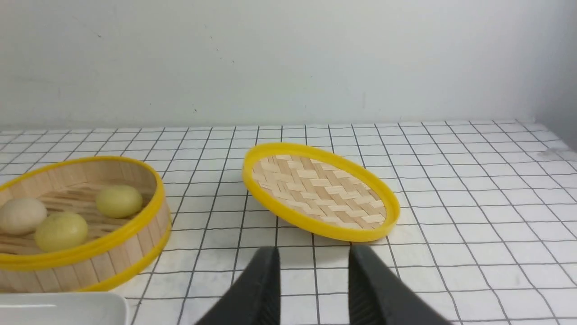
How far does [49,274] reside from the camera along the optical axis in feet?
1.416

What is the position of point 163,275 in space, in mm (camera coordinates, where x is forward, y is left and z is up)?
(485, 158, -125)

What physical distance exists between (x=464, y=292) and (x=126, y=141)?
0.639 metres

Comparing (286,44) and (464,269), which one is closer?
(464,269)

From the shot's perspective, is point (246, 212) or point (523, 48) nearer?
point (246, 212)

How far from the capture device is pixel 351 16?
2.348 feet

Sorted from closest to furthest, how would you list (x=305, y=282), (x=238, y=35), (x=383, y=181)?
(x=305, y=282), (x=383, y=181), (x=238, y=35)

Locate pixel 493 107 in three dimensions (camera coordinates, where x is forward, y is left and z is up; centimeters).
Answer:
(80.8, -38.6, 12.3)

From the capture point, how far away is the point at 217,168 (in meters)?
0.690

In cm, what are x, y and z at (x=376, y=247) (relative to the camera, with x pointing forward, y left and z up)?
(50.8, -9.8, -9.6)

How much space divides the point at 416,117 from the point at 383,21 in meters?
0.204

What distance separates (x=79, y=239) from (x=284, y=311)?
9.86 inches

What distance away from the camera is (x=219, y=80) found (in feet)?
2.567

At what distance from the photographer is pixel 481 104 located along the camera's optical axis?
2.642 feet

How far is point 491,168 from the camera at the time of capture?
0.651 meters

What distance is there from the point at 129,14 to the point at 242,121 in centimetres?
27.5

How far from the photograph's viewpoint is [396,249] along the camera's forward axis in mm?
502

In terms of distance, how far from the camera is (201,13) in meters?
0.718

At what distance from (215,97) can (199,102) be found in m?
0.035

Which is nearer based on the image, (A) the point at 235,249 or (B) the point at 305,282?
(B) the point at 305,282

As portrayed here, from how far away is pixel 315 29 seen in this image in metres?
0.728

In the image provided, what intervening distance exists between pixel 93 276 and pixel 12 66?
54.7 centimetres

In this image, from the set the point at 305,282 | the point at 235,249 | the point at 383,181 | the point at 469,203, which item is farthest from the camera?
the point at 383,181
